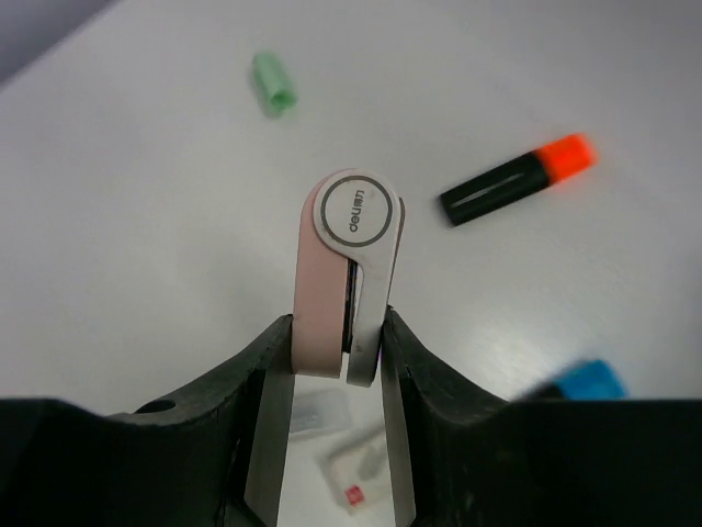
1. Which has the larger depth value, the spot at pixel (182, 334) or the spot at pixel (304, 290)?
spot at pixel (182, 334)
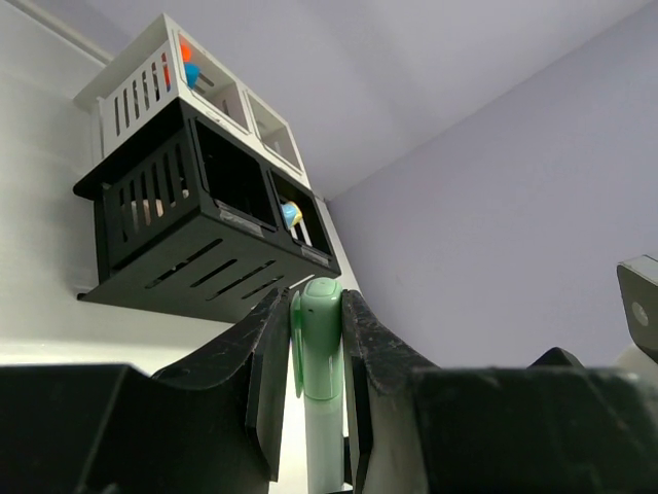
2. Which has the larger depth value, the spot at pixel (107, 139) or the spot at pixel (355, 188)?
spot at pixel (355, 188)
